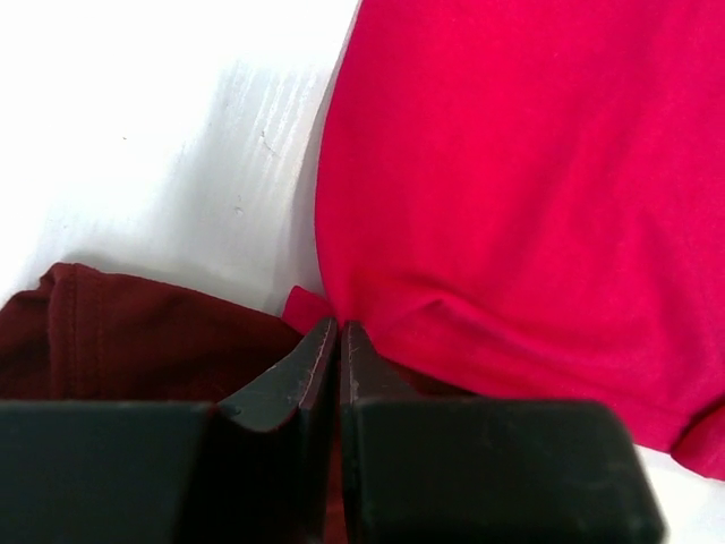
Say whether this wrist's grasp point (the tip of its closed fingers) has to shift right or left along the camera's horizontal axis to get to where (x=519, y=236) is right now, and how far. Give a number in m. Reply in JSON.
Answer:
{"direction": "right", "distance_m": 0.066}

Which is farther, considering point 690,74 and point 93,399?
point 690,74

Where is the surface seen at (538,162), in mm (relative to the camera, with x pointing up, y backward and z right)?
(42, -160, 65)

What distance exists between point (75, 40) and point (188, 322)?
89mm

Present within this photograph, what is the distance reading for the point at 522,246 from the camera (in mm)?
167

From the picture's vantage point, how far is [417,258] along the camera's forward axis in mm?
161

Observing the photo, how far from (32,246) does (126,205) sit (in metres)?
0.034

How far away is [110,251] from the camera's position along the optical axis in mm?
148

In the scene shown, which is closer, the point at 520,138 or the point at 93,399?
the point at 93,399

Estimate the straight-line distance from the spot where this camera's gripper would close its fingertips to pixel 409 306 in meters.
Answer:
0.028

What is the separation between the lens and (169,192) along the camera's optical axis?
0.144 metres

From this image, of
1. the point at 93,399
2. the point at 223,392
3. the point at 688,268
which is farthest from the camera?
the point at 688,268

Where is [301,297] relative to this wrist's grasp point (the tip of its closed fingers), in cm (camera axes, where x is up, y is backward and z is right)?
(1.0, -1.2, -1.5)

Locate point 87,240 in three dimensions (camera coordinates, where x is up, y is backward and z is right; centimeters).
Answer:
(1.3, -14.6, -9.0)

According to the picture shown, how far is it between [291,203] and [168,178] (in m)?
0.040

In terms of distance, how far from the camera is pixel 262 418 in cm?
6.9

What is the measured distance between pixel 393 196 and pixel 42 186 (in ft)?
0.370

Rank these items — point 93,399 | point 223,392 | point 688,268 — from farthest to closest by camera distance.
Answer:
point 688,268
point 223,392
point 93,399

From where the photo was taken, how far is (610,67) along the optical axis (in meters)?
0.151

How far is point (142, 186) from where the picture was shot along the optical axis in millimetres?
142

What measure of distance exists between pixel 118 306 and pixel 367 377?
0.090 metres

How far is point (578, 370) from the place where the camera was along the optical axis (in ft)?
0.621

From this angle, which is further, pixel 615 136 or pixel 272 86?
pixel 615 136

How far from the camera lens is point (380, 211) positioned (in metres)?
0.155

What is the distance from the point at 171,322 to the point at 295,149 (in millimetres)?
71

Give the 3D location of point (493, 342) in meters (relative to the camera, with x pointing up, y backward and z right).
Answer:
(-0.026, -0.178, 0.054)

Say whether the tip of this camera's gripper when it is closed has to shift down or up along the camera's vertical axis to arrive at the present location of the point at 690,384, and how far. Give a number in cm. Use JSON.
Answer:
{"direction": "down", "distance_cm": 3.2}
